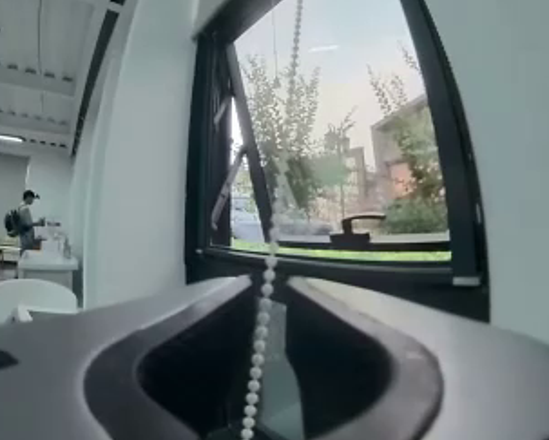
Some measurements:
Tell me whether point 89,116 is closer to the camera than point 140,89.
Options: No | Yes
No
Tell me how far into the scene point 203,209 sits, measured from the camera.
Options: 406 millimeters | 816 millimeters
816 millimeters
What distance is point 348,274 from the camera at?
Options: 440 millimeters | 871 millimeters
440 millimeters
